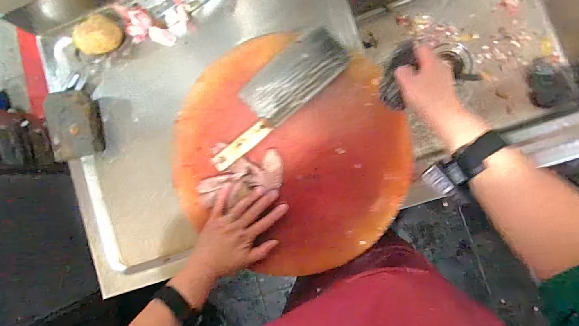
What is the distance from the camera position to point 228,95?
1.766 ft

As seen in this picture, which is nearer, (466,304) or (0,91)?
(466,304)

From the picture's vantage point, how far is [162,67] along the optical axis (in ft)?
1.95

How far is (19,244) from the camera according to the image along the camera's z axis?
941mm

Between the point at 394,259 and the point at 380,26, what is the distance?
0.58m

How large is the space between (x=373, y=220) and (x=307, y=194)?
117mm

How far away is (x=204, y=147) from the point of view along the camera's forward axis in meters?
0.53

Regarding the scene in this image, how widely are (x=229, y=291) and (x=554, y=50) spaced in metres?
0.90

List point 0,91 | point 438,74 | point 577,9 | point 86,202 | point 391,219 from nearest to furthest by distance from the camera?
point 438,74
point 391,219
point 86,202
point 577,9
point 0,91

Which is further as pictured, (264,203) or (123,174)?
(123,174)

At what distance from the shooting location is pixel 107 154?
601mm

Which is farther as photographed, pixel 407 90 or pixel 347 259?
pixel 347 259

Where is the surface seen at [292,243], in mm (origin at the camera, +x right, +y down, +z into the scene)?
(5, 135, 497)

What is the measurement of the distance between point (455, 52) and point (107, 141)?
0.85 meters

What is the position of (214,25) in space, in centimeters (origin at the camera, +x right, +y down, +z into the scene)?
(-15.9, -29.2, 62.9)

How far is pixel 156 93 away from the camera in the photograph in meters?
0.60

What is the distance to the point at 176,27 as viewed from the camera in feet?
1.94

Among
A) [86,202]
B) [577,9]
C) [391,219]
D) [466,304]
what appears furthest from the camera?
[577,9]

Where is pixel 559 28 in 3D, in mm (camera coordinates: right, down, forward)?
(667, -331, 729)

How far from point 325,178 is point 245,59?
264mm

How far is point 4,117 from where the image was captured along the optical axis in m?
1.14

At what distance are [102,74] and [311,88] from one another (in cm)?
44.2

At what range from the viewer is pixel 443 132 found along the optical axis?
36.9cm
